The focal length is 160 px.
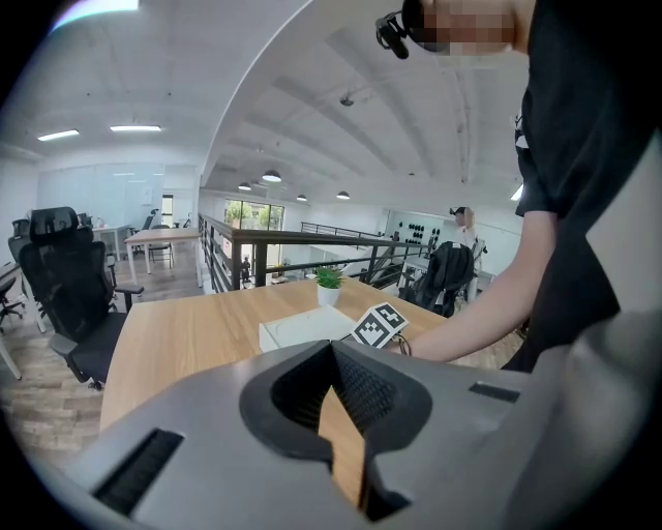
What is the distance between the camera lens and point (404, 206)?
4.84m

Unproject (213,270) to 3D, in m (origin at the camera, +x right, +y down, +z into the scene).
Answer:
(-1.392, 0.045, 1.598)

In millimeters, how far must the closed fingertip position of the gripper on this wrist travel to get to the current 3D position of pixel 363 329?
189

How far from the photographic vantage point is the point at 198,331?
0.38 meters

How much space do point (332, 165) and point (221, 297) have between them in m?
5.72

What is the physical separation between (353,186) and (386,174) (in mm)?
1322

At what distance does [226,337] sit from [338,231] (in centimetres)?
572.4

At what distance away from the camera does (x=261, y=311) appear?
0.56 m

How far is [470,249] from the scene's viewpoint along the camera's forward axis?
4.006 feet

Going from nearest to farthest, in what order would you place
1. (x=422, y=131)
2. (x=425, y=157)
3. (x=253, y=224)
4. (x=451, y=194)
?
1. (x=422, y=131)
2. (x=425, y=157)
3. (x=451, y=194)
4. (x=253, y=224)

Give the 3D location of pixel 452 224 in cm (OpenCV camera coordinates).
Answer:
(401.7, -142.1, 432.7)

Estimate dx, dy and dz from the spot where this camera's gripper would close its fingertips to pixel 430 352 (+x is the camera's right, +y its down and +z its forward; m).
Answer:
(0.164, 0.094, 0.113)

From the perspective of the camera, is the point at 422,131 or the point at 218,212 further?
the point at 218,212

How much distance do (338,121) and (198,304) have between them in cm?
407.4

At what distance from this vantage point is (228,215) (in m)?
4.95

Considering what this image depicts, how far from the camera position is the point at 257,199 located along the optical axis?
5.40 m

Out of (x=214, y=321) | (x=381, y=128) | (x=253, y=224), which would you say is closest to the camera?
(x=214, y=321)

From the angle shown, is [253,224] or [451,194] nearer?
[451,194]

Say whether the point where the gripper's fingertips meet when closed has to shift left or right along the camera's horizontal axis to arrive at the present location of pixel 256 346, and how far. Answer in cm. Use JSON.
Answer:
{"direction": "left", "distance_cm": 22.2}

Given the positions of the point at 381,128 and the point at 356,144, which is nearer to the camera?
the point at 381,128

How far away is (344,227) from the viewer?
19.615ft

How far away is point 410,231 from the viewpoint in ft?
16.76

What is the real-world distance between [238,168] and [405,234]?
6.62 meters

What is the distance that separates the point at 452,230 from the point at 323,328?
5.80 metres

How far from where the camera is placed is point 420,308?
783 mm

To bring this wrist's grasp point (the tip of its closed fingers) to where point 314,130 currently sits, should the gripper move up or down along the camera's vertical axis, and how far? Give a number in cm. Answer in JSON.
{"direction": "up", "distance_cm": 345.0}

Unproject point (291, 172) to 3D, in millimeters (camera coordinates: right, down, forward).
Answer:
(-1612, -3819, 5641)
